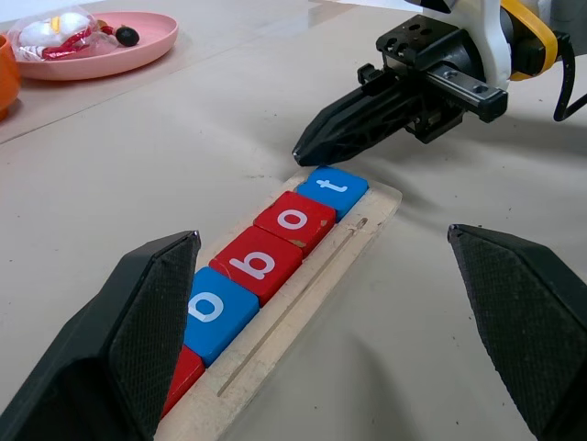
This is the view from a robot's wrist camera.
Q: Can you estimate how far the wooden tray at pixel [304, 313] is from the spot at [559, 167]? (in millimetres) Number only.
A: 197
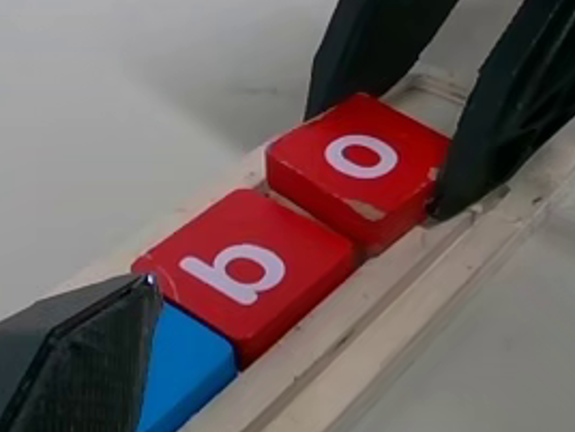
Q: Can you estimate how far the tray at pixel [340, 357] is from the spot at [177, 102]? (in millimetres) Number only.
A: 98
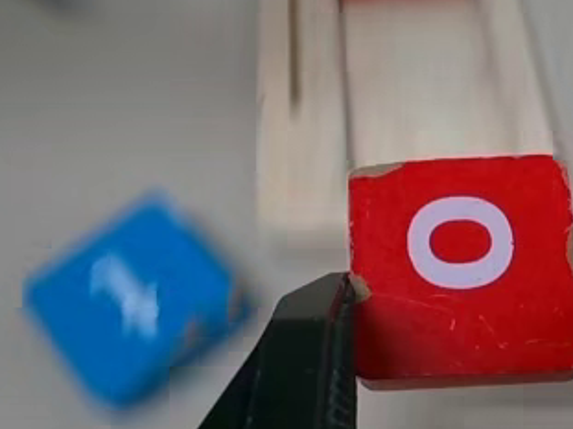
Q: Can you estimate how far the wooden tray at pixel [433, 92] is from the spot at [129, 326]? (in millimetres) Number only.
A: 75
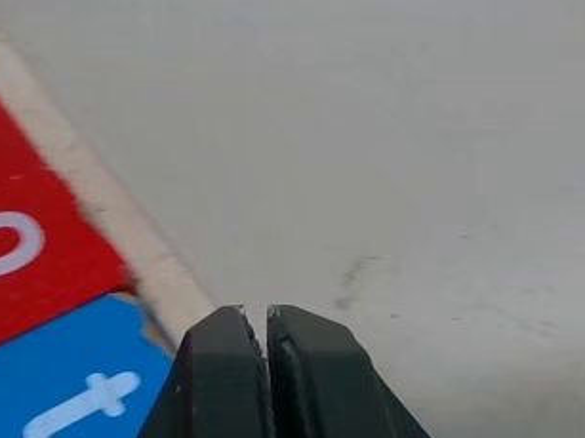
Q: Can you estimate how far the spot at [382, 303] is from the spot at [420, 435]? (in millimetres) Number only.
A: 50
